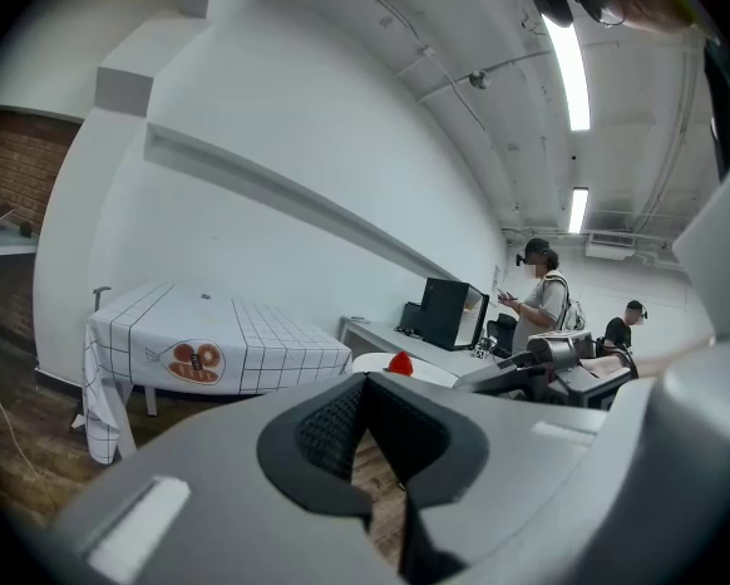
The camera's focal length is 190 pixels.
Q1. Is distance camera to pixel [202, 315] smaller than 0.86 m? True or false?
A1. true

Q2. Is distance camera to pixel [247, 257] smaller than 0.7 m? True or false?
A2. false

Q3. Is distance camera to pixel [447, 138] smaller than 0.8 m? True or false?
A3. false

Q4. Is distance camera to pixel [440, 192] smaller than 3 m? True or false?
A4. true

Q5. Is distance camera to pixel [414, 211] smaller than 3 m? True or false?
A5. true

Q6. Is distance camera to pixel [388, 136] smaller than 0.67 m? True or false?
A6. false

